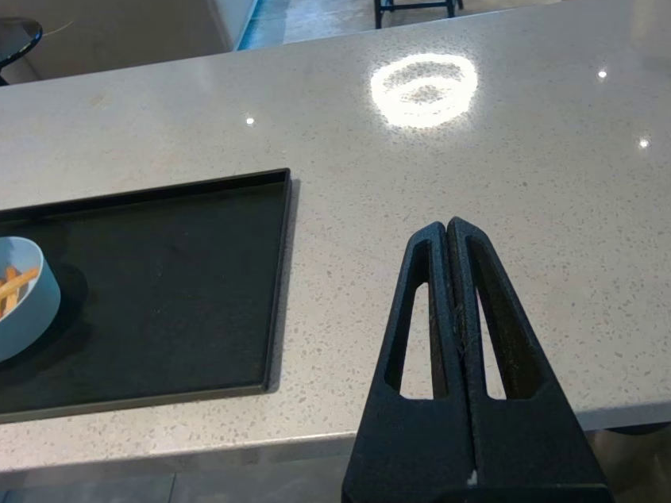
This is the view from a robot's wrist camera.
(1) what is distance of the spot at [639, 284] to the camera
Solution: Estimated at 37 cm.
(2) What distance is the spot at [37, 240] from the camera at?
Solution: Roughly 56 cm.
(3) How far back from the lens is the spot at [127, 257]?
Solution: The spot at [127, 257] sits about 51 cm away.
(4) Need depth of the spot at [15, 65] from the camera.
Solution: Its depth is about 216 cm.
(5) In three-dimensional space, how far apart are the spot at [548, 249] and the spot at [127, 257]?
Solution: Around 39 cm, point to point.
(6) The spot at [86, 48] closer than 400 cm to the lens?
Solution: Yes
